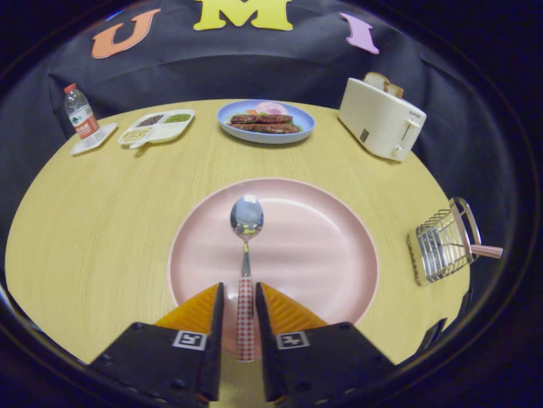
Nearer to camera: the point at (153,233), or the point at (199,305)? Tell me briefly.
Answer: Going with the point at (199,305).
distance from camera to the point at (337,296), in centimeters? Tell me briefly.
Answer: Around 14.9cm.
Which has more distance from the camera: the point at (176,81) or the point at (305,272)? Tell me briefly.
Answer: Farther: the point at (176,81)
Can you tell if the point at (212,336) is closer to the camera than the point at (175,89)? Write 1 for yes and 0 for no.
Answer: 1
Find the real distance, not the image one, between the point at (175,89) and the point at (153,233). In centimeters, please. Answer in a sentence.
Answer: That's roughly 59.5cm.
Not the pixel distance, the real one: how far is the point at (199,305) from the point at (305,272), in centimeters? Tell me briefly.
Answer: ~10.5cm
